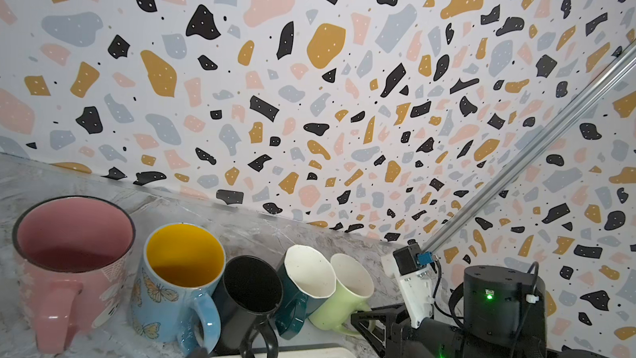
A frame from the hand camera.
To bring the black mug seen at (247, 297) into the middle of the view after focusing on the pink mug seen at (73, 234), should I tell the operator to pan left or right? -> right
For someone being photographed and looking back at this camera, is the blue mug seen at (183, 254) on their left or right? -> right
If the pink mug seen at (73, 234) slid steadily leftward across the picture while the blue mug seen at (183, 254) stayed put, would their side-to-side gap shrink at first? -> no
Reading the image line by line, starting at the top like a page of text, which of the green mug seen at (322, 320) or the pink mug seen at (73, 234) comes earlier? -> the pink mug
